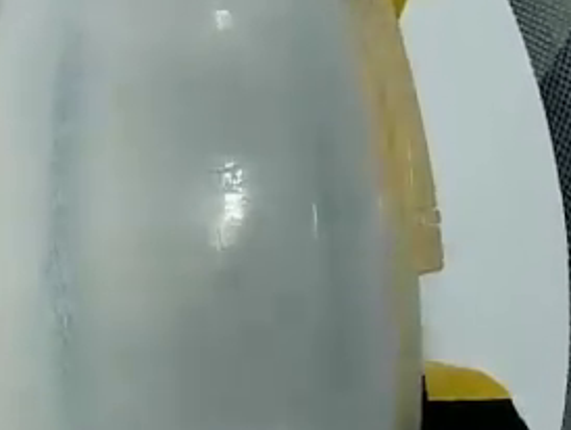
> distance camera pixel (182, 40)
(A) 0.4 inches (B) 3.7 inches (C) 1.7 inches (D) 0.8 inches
B
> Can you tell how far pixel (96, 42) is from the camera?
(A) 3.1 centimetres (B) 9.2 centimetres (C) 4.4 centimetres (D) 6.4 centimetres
B
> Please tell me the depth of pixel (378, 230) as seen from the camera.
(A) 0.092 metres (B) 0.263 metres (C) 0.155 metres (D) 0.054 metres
A
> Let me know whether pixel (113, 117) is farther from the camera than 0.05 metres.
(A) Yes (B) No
A
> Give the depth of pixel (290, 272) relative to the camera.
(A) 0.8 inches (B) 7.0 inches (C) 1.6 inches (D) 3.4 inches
D
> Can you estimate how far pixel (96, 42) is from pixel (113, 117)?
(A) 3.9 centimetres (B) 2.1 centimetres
B
